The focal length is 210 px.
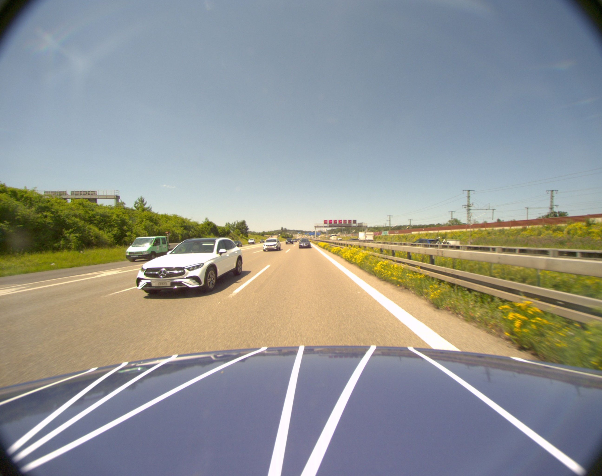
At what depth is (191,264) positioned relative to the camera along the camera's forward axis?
6091mm

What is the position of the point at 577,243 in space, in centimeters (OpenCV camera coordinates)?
(2699, 30, 2069)

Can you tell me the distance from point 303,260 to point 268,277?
21.5 ft

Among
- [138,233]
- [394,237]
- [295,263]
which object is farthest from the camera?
[394,237]

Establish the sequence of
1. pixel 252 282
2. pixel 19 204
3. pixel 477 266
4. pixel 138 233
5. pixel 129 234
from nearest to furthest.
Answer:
pixel 477 266, pixel 252 282, pixel 19 204, pixel 129 234, pixel 138 233

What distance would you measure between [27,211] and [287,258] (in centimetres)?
2190

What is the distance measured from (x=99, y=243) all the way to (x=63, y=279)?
16.1m

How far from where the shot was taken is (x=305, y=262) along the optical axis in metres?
13.8

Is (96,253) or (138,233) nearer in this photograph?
(96,253)

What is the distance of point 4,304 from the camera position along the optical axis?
6201 mm

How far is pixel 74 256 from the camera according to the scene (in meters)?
18.0

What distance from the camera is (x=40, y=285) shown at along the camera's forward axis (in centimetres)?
886

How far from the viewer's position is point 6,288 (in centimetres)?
853

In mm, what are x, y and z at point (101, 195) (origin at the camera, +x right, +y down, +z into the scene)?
(-37516, -8288, 39478)

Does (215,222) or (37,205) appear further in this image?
(215,222)

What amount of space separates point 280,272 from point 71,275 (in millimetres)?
11568

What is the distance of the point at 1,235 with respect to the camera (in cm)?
1566

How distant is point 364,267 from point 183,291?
22.6 feet

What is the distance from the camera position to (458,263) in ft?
15.4

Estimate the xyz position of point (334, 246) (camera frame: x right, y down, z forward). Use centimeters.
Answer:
(349, 62, 2271)

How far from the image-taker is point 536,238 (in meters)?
26.0

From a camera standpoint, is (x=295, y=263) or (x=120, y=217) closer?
(x=295, y=263)

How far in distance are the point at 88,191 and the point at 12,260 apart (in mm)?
35230
